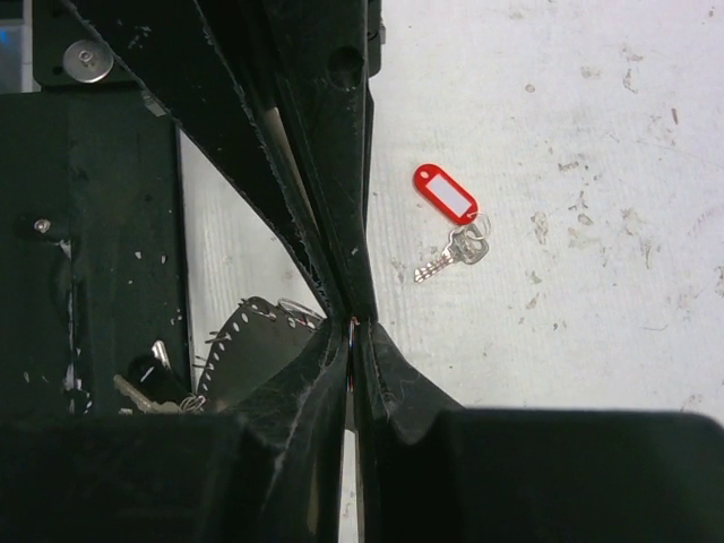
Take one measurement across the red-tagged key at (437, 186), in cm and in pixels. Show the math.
Actual size ≈ 4.9 cm
Endpoints: (417, 168), (473, 219)
Apparent size = √((473 - 417)² + (219 - 168)²) = 76 px
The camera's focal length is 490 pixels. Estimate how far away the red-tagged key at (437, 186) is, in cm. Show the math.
Depth = focal length · actual size / apparent size = 490 · 4.9 / 76 = 31.6 cm
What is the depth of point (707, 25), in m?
0.37
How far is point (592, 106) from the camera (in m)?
0.35
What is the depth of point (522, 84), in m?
0.34
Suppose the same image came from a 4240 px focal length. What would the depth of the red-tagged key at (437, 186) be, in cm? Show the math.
Depth = focal length · actual size / apparent size = 4240 · 4.9 / 76 = 273.4 cm
